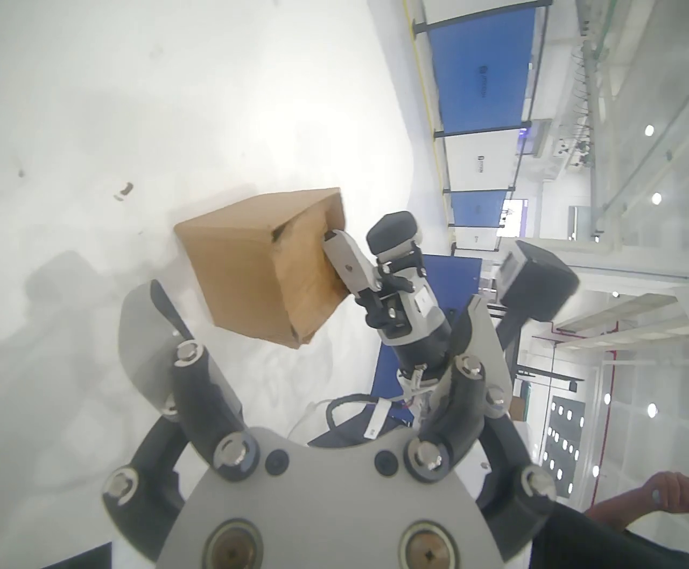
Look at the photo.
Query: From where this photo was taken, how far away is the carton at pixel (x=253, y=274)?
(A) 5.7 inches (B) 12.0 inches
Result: (A)
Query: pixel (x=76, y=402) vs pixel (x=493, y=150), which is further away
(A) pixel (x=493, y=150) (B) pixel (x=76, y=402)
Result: (A)
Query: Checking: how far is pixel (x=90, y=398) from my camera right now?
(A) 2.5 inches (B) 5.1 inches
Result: (B)
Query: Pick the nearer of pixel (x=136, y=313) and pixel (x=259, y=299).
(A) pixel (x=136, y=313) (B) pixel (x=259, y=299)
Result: (A)
